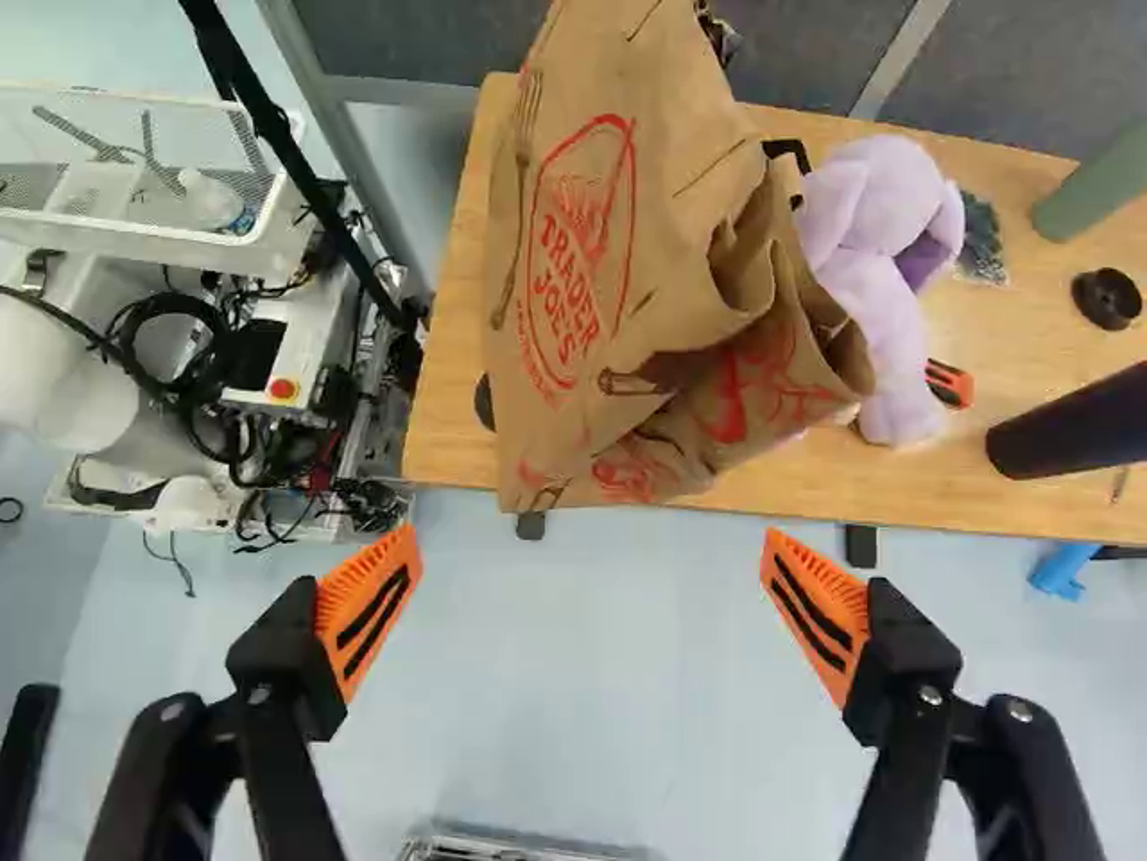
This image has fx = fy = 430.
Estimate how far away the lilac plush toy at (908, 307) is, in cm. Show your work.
Real size: about 27.2 cm
Edges: (856, 142), (942, 414)
Size in the image = sqrt((942 - 856)^2 + (414 - 142)^2) = 285 px
Distance = focal length * real size / size in the image = 430 * 27.2 / 285 = 41.0 cm
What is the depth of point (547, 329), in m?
0.369
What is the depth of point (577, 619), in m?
1.070
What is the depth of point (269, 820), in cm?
8.0
